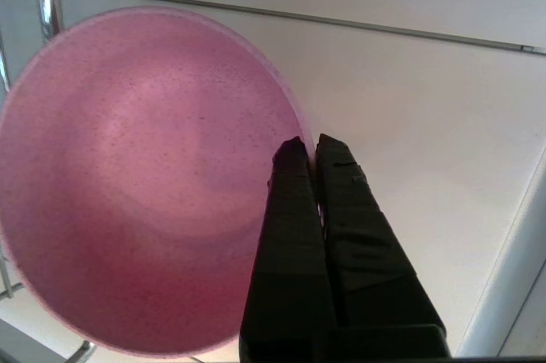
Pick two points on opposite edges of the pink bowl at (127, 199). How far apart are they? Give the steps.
True span ~ 13.4 cm
Endpoints: (80, 335), (192, 13)
Span in the image = sqrt((192 - 80)**2 + (335 - 13)**2) = 341 px
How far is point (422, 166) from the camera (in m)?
0.196
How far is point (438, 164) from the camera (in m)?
0.192
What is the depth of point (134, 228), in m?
0.189
